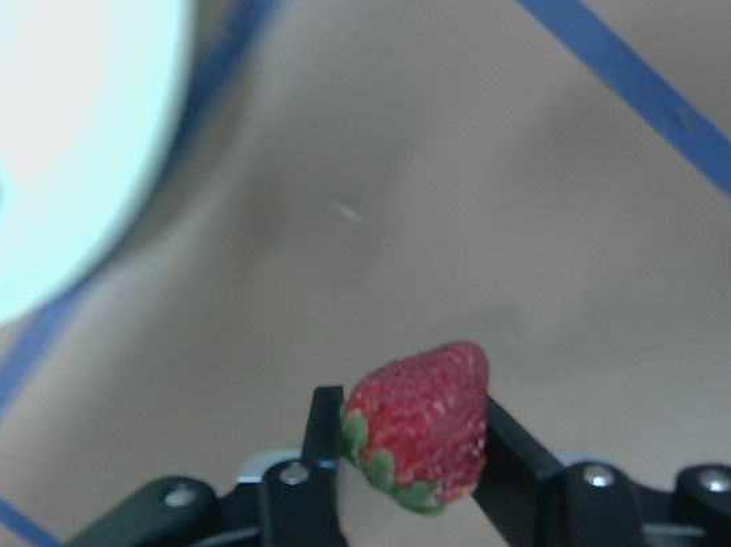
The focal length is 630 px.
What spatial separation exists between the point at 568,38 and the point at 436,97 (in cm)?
3.5

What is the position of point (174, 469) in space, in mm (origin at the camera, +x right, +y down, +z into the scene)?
(-63, 65, 208)

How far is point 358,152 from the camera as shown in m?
0.170

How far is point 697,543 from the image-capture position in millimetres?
95

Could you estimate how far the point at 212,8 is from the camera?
6.39 inches

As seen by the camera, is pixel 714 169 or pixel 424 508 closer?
pixel 424 508

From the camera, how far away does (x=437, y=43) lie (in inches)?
6.32

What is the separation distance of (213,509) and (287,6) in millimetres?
122

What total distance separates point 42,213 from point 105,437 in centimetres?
7.9

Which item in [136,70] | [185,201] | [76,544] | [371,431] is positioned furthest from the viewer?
[185,201]

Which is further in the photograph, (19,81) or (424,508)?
(19,81)

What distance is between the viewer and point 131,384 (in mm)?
199

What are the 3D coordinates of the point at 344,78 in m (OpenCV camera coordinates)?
(-0.005, -0.051, 0.165)

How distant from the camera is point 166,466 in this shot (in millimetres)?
208

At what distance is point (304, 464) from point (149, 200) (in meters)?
0.100

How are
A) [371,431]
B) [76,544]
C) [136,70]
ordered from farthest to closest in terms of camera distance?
[136,70]
[371,431]
[76,544]

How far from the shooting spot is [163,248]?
18.4cm

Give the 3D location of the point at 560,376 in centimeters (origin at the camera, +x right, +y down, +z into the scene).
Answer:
(5.7, 3.0, 18.5)

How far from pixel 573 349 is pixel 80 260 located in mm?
138

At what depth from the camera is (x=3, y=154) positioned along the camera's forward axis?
0.172m

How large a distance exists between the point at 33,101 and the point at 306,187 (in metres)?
0.076

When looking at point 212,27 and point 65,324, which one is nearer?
point 212,27

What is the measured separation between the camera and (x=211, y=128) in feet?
0.564
